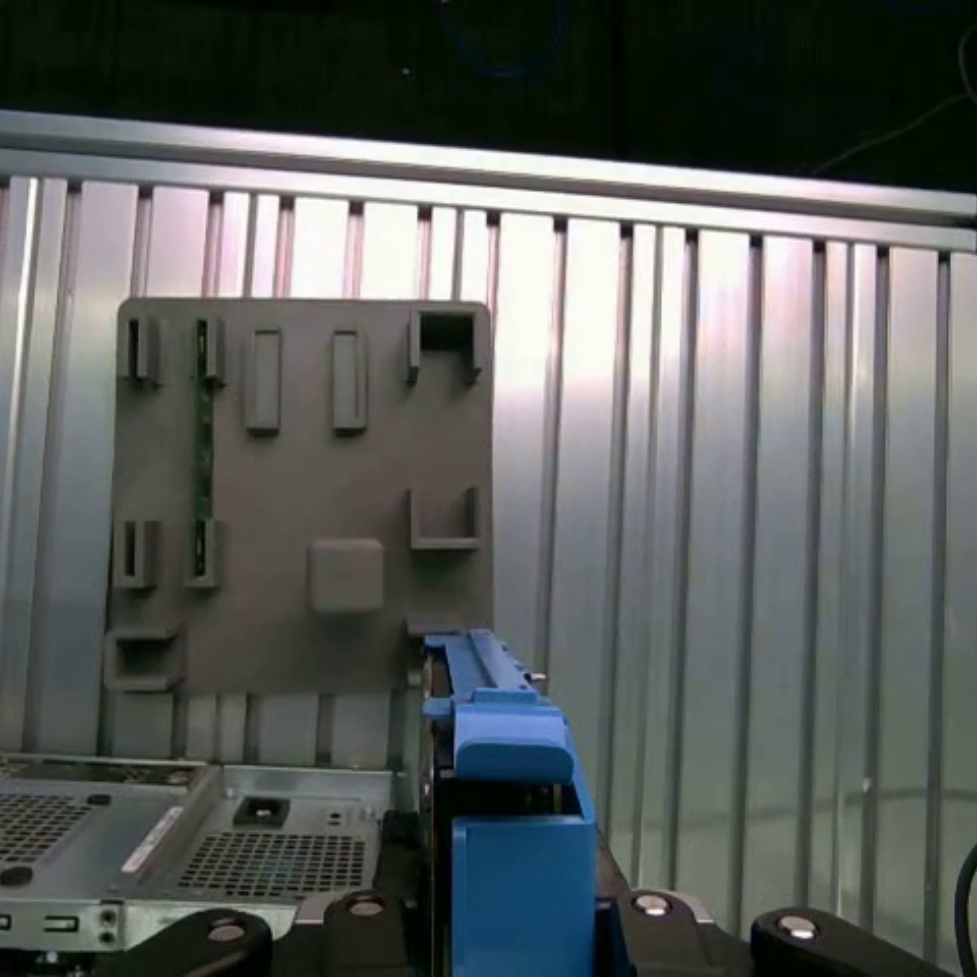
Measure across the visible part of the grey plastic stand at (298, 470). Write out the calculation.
Physical size: about 21.4 cm
Edge pixels: (298, 302), (298, 691)
Size in pixels = 691 - 302 = 389 px
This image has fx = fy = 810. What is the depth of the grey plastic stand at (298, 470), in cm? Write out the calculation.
Distance from the camera = focal length * physical size / size in pixels = 810 * 21.4 / 389 = 44.6 cm
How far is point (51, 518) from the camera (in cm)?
44.0
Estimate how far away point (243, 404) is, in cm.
43.8
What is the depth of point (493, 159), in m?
0.468
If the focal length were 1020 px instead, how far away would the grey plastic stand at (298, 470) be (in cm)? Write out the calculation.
Distance from the camera = focal length * physical size / size in pixels = 1020 * 21.4 / 389 = 56.1 cm
